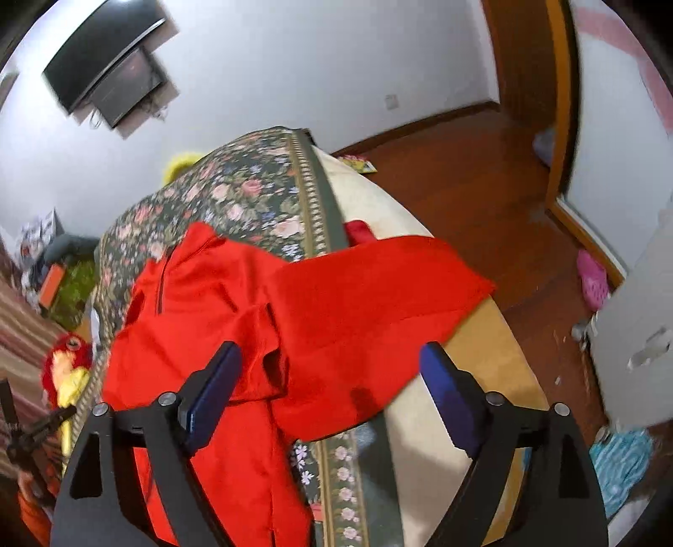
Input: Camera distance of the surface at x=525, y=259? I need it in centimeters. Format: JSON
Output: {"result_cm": 72.1}
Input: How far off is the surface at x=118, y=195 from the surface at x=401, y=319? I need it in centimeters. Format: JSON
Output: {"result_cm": 171.4}
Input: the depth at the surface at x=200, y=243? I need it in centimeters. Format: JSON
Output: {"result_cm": 38.1}
